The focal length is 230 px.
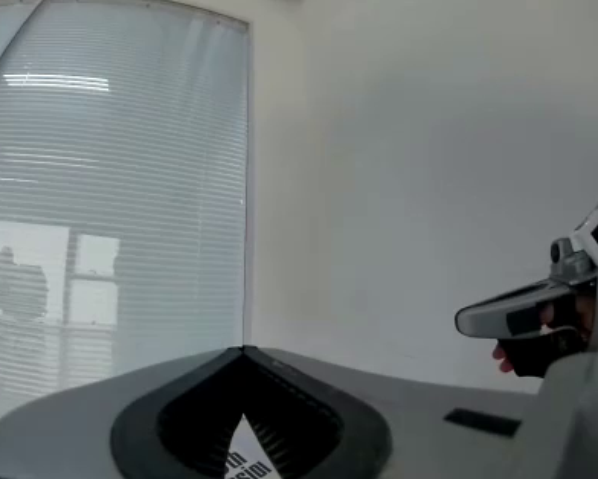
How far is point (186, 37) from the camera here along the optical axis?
2.395 ft

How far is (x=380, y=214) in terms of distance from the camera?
738 millimetres

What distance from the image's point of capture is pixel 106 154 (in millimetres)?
520

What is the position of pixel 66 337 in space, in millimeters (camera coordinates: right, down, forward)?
(-619, 286, 397)

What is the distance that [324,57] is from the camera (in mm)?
987

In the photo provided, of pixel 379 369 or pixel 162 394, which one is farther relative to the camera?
pixel 379 369

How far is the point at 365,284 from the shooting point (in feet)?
2.440

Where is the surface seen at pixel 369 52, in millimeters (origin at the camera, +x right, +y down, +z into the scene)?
(315, -714, 772)

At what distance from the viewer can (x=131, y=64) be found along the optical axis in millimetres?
583

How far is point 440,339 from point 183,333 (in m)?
0.695

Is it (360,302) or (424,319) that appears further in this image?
(360,302)

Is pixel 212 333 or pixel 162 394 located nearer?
pixel 162 394

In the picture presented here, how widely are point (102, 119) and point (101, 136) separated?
0.067 meters

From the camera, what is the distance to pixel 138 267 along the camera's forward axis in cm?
55.1

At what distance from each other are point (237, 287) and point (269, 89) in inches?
33.90

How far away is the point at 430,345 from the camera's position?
0.542 meters

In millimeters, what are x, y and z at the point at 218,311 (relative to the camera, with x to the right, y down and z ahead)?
(-245, 233, 677)

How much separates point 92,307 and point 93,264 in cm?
12.5

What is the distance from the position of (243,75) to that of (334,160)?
21.52 inches

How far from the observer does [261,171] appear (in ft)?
2.723

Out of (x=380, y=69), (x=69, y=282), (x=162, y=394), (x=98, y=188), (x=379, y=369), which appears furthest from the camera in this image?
(x=380, y=69)

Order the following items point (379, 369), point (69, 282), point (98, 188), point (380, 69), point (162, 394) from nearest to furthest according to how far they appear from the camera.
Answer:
point (162, 394) → point (69, 282) → point (98, 188) → point (379, 369) → point (380, 69)

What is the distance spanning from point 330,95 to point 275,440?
1137mm
